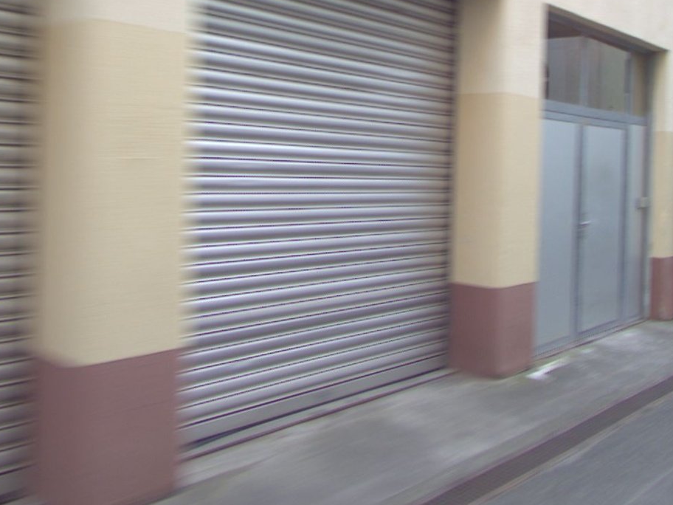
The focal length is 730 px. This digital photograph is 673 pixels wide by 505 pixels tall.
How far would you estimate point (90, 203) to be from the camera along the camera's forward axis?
9.92 ft

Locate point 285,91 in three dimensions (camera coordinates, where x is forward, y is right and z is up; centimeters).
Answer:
(436, -31, 94)

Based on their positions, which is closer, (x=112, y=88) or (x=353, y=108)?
(x=112, y=88)

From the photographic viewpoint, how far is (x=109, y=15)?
2.99m

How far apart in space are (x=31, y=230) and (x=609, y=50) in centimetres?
734

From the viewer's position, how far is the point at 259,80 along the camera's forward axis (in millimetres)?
4150

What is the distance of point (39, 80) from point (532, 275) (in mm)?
4057

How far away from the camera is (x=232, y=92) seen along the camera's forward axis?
4013mm

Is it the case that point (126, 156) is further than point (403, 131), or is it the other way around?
point (403, 131)

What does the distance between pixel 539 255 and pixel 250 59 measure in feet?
9.89

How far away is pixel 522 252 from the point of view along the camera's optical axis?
5.76m

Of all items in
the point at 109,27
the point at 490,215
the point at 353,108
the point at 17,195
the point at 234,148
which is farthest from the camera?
the point at 490,215

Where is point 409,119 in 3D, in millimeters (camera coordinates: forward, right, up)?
(5303, 528, 934)

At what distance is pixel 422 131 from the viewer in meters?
5.51

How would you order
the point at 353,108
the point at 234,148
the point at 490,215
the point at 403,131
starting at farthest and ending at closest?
1. the point at 490,215
2. the point at 403,131
3. the point at 353,108
4. the point at 234,148

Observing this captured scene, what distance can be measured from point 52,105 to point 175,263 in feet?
3.49

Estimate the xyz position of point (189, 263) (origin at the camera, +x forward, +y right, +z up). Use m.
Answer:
(3.95, -0.80, -0.06)

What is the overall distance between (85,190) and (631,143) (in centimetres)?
622

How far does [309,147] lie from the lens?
4505mm

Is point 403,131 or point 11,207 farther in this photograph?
point 403,131

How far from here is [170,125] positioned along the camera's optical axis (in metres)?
3.28

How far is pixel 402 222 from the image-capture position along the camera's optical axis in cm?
531

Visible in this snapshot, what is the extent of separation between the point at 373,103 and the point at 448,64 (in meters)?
1.03
